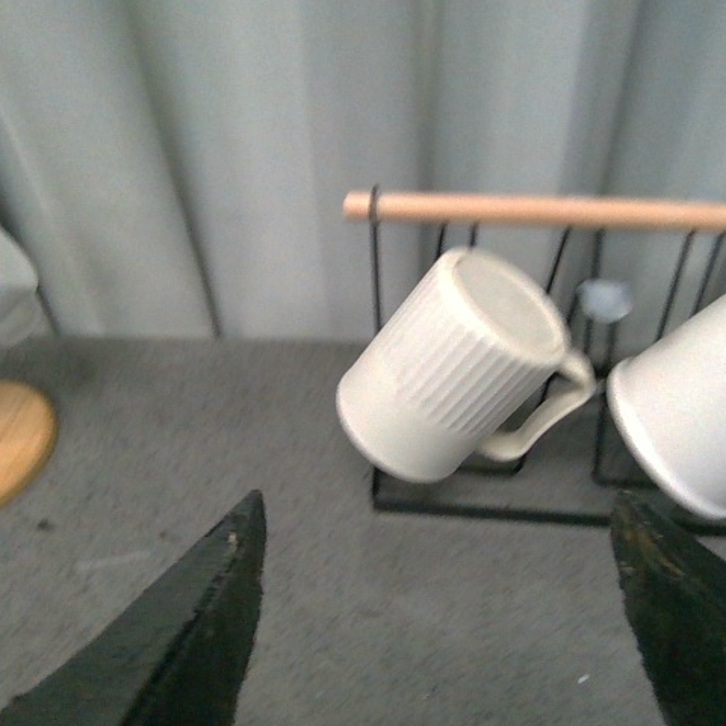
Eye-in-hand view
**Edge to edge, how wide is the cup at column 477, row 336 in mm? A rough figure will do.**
Approximately 119 mm.

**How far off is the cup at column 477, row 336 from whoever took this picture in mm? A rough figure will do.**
Looks like 255 mm.

